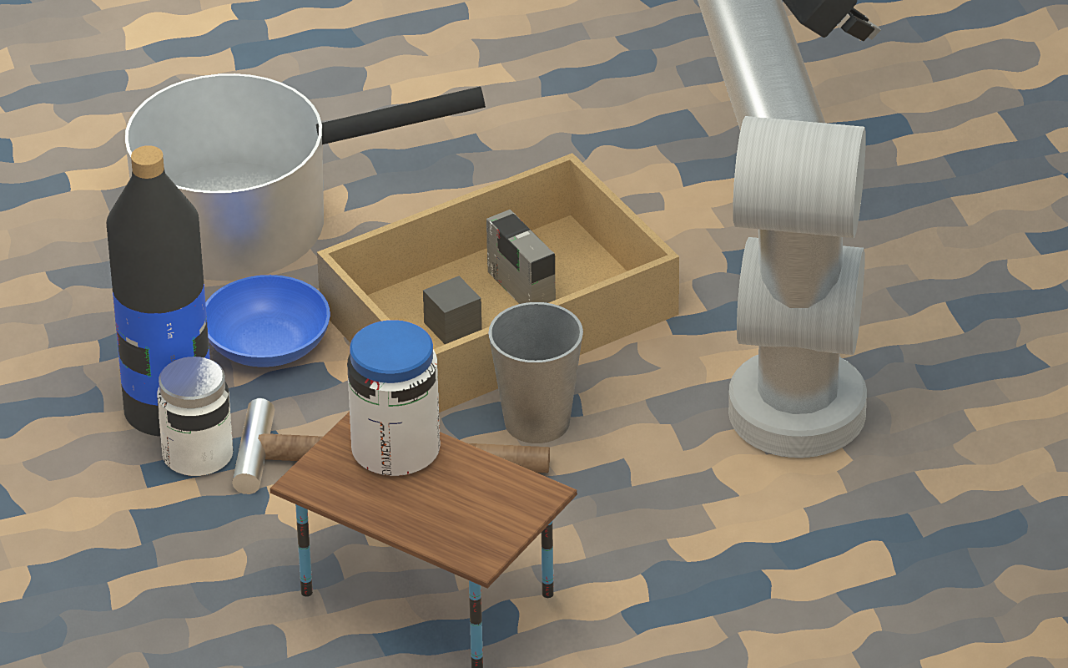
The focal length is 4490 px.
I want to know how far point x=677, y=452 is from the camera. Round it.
The depth of point x=677, y=452 is 4.3 meters.
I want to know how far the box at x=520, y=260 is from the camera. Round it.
The depth of the box at x=520, y=260 is 4.5 meters.
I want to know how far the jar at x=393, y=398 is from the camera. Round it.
The depth of the jar at x=393, y=398 is 4.1 meters.
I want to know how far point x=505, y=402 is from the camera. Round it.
The depth of point x=505, y=402 is 4.3 meters.
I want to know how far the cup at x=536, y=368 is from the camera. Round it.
The depth of the cup at x=536, y=368 is 4.3 meters.
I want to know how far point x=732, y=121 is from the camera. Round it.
The depth of point x=732, y=121 is 4.7 meters.
